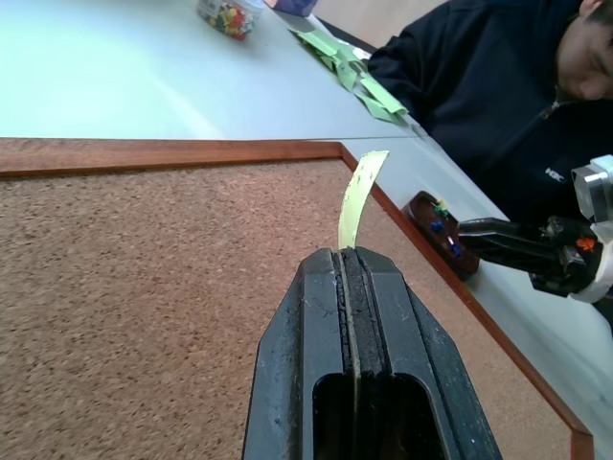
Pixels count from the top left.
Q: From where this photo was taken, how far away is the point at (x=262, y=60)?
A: About 14.3 inches
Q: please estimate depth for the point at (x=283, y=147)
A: About 10.9 inches
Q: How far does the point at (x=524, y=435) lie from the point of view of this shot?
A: About 8.9 inches
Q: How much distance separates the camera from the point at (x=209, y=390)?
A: About 5.2 inches
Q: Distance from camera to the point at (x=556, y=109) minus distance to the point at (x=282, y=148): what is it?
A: About 14.0 inches
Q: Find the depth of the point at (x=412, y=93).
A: About 27.6 inches
